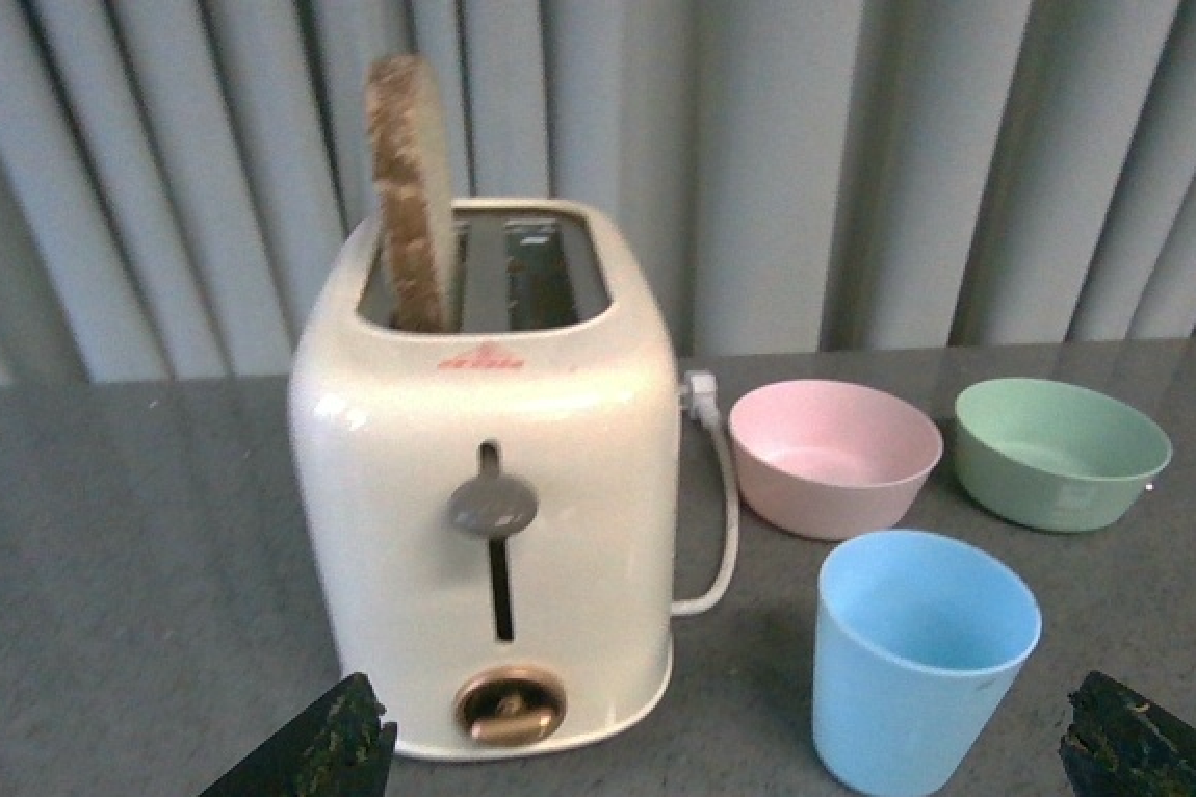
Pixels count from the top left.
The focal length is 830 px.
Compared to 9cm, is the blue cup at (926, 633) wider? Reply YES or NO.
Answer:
NO
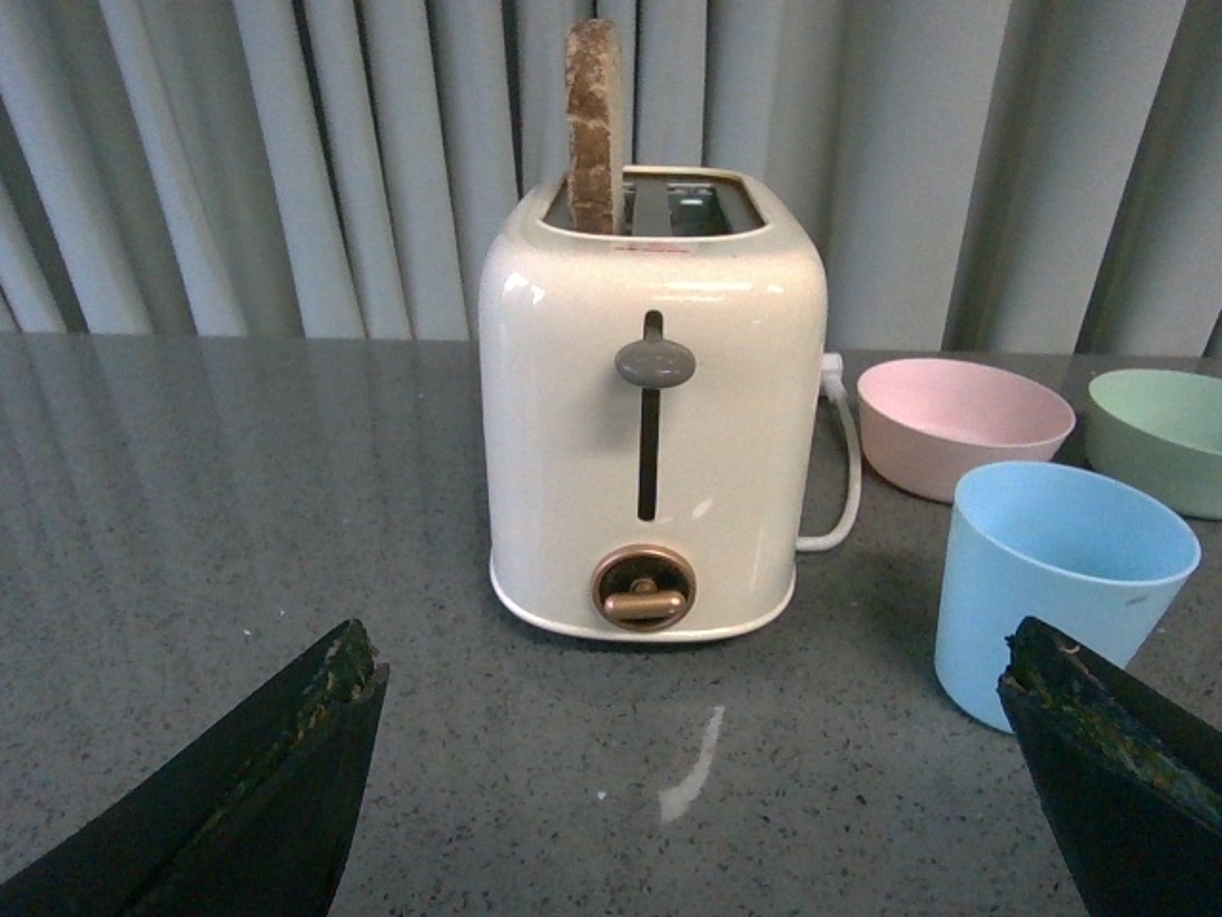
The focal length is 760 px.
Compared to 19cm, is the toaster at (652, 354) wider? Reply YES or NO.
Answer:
NO
